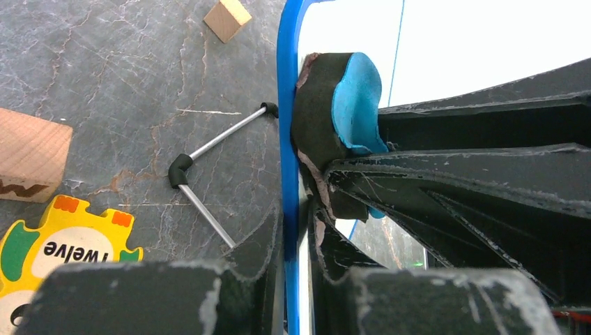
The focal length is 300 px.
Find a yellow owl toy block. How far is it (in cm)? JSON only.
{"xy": [77, 236], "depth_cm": 13.8}
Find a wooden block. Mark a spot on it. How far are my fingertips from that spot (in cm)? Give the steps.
Where the fingertips would meet: at (296, 206), depth ≈ 14.9 cm
Wooden block: at (35, 139), depth ≈ 13.1 cm
Ahead = object depth - fingertip depth = 13.1 - 14.9 = -1.8 cm
Right of the fingertips ≈ -11.4 cm
Down from the fingertips ≈ -3.1 cm
Straight-line distance = √(ahead² + right² + down²) = √((-1.8)² + (-11.4)² + (-3.1)²) = 12.0 cm
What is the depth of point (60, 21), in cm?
19.0
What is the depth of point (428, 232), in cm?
10.8
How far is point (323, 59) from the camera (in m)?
0.097
